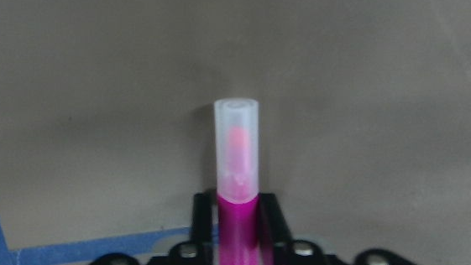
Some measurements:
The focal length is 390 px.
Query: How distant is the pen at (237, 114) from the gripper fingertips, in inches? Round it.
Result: 2 in
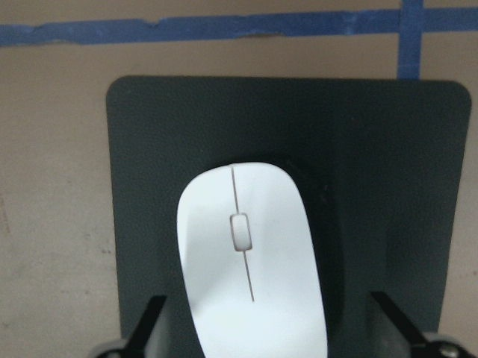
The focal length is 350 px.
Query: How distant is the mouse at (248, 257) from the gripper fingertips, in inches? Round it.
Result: 1 in
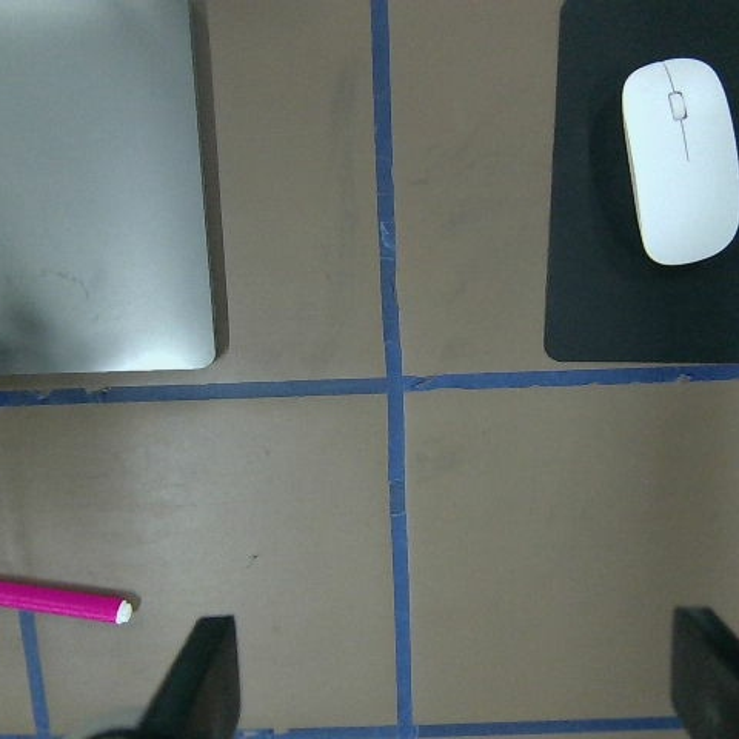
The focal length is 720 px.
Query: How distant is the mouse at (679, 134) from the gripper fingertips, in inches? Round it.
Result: 13 in
